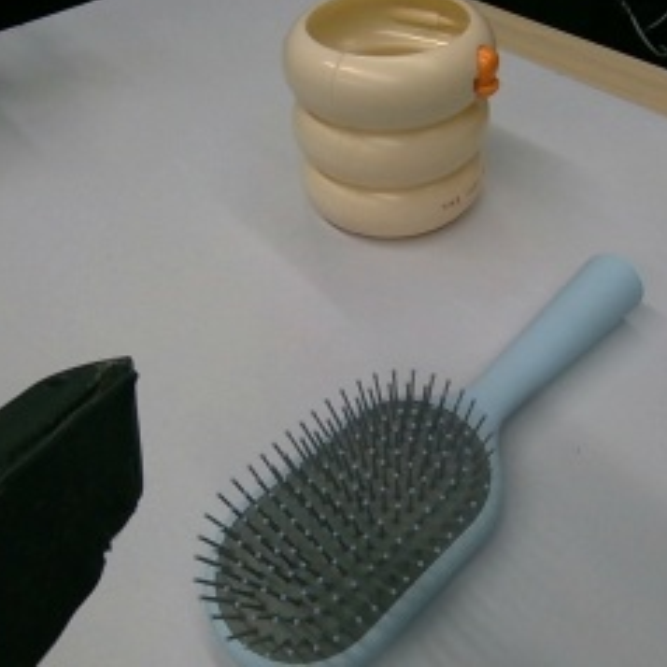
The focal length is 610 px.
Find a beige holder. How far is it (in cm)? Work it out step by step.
Location: (390, 110)
Opposite edges: (295, 116), (486, 116)
Span in pixels = 486 − 295 = 191 px
True span ≈ 9.3 cm
Distance = focal length × true span / span in pixels = 610 × 9.3 / 191 = 29.7 cm
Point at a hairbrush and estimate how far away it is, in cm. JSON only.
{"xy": [357, 519], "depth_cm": 20.9}
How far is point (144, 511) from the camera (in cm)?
23.8
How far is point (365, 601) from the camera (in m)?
0.192
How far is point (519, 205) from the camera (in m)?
0.345
